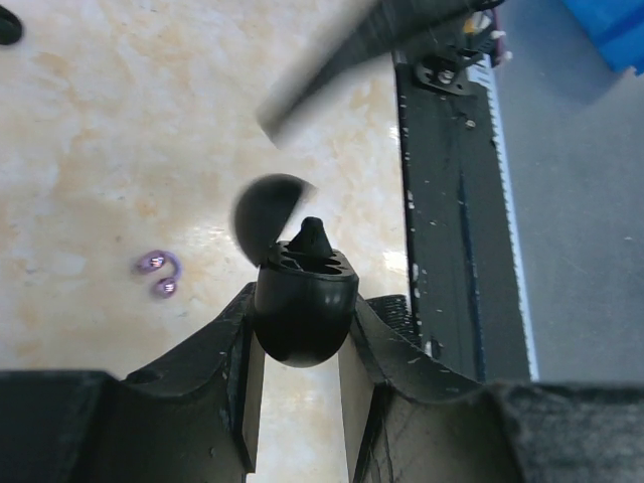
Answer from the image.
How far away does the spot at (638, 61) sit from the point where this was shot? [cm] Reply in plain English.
The estimated depth of the spot at (638, 61) from the camera is 59.1 cm.
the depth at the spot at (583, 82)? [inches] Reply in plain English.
The depth of the spot at (583, 82) is 22.7 in.
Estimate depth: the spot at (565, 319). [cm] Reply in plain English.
The estimated depth of the spot at (565, 319) from the camera is 42.8 cm.
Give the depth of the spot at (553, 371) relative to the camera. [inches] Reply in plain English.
In this image, the depth of the spot at (553, 371) is roughly 15.8 in.
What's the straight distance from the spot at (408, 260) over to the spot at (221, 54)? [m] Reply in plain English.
The Euclidean distance from the spot at (408, 260) to the spot at (221, 54) measures 0.222 m.
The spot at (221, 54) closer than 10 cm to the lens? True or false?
False.
